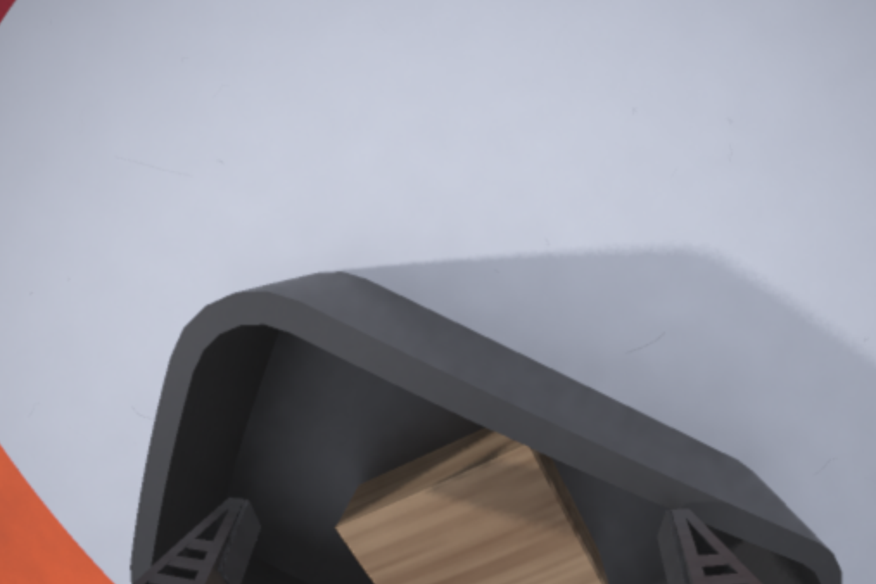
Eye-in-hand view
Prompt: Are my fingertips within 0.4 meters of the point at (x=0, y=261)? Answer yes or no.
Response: yes

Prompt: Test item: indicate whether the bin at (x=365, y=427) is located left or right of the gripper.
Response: left

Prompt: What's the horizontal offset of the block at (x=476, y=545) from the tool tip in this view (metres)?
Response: 0.003 meters right

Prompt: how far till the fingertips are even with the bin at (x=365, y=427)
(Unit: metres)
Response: ~0.046 meters

